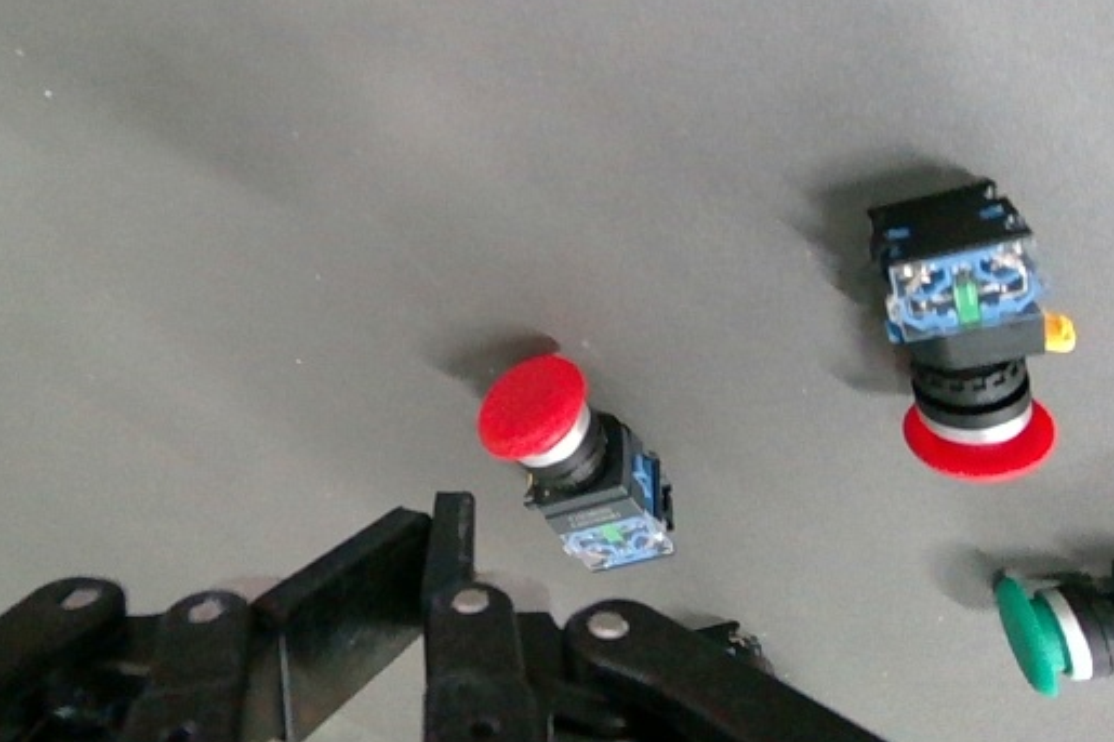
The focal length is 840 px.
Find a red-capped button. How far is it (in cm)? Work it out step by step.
Position in the image: (531, 407)
Endpoints: (496, 455), (568, 359)
Size in the image = √((568 − 496)² + (455 − 359)²) = 120 px
True size ≈ 3.6 cm
Distance = focal length × true size ÷ size in the image = 840 × 3.6 ÷ 120 = 25.2 cm
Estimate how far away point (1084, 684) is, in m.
0.324
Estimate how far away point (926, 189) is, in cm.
22.0
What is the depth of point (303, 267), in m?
0.269
